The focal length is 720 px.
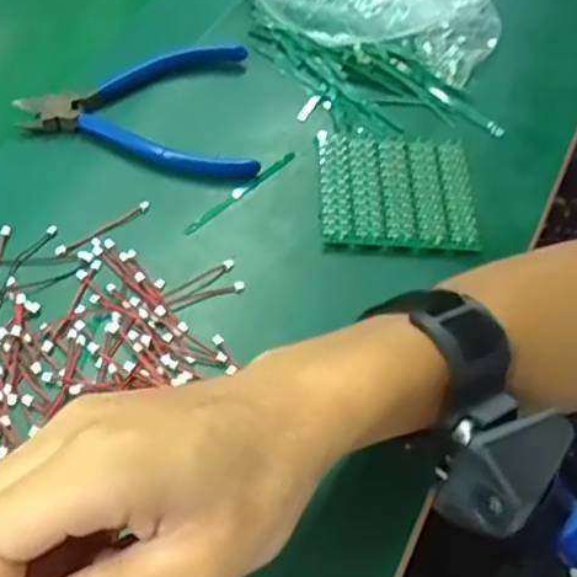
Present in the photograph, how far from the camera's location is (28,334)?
350 millimetres

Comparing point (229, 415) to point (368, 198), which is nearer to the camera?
point (229, 415)

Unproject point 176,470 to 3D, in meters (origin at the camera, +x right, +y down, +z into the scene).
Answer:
(-0.031, 0.051, 0.198)

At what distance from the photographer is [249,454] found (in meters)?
0.214

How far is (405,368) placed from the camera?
257 mm

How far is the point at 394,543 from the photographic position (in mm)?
298

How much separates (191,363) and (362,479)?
0.338ft

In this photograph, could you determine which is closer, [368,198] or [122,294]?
[122,294]

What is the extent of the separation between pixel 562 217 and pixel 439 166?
22.53 inches

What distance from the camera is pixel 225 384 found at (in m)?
0.236

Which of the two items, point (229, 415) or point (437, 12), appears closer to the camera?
point (229, 415)

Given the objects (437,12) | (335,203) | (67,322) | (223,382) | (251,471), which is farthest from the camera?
(437,12)

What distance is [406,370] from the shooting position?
25.7 centimetres

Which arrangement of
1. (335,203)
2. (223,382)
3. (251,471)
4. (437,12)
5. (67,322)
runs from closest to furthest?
1. (251,471)
2. (223,382)
3. (67,322)
4. (335,203)
5. (437,12)

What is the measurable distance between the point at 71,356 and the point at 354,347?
0.156 metres

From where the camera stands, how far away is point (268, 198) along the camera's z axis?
41.9 centimetres

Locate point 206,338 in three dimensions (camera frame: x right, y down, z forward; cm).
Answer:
(-4.2, 2.6, 36.1)

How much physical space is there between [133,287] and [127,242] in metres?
0.028

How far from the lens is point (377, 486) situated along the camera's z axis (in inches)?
11.94

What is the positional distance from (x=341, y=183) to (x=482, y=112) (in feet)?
0.401

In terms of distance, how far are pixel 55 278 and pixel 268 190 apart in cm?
13.1

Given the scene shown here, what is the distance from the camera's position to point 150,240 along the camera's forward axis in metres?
0.392

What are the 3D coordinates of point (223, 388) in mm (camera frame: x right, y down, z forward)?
(-21, 33, 233)
